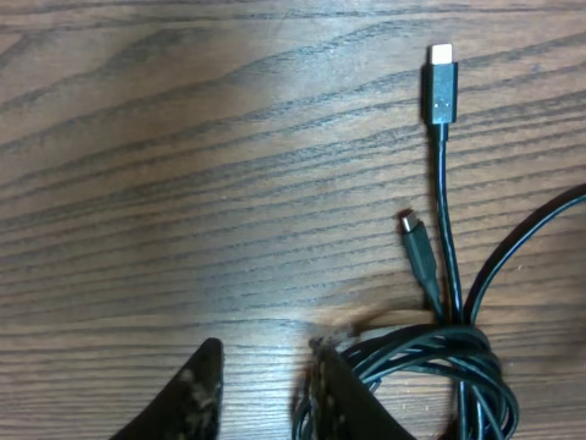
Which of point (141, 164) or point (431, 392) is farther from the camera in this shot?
point (431, 392)

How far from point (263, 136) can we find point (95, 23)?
72 millimetres

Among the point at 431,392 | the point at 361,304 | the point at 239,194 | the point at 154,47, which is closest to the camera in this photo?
the point at 154,47

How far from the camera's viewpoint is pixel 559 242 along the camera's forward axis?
7.40 inches

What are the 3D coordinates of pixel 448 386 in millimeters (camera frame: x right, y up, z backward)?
(81, -87, -210)

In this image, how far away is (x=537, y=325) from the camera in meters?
0.203

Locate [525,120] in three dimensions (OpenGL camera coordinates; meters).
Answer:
(0.095, 0.041, -0.167)

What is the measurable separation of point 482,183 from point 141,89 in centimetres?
14.5

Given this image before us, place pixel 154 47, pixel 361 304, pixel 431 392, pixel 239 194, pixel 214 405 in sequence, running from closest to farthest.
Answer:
pixel 214 405, pixel 154 47, pixel 239 194, pixel 361 304, pixel 431 392

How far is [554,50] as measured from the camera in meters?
0.159

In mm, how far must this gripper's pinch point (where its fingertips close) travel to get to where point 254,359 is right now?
103

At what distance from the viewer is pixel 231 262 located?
173 millimetres

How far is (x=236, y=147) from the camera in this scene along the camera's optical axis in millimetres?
157

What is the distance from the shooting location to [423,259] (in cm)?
17.9

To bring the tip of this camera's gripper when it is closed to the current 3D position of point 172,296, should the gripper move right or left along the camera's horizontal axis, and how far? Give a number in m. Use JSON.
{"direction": "left", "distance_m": 0.048}

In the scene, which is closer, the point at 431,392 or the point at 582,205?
the point at 582,205

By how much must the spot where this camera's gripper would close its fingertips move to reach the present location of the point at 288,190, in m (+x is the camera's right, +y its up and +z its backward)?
(0.004, 0.046, -0.070)

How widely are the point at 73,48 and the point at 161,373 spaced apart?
146mm

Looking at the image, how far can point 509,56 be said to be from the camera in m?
0.158

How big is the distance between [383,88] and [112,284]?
5.52 inches

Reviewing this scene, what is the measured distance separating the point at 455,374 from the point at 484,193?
0.276ft

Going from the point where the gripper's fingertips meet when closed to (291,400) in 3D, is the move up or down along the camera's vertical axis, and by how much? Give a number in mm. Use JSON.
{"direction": "down", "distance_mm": 58}

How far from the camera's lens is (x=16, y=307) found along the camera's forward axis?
0.169m

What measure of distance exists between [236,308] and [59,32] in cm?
13.0

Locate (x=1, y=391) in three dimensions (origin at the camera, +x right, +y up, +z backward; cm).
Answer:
(-14.0, -8.3, -18.2)

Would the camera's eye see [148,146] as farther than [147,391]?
No

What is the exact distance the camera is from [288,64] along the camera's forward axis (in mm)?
149
